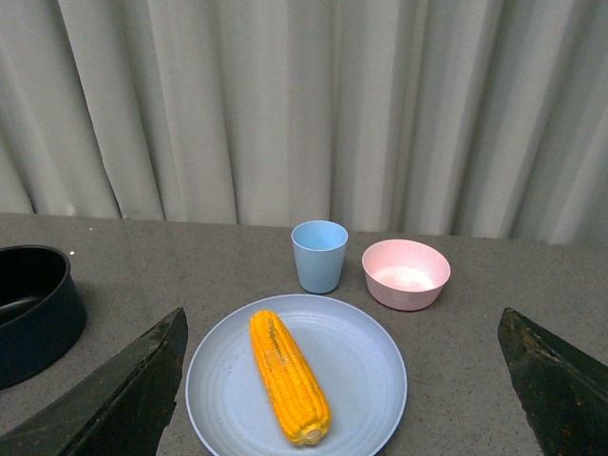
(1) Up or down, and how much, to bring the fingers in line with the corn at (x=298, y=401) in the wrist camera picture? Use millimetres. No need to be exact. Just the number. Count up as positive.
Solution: -228
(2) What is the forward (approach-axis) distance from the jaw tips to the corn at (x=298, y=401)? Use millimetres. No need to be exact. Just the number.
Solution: 139
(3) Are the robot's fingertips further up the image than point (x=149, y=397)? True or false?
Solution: True.
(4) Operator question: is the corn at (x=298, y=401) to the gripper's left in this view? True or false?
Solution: True.
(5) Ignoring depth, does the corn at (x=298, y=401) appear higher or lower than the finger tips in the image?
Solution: Lower.
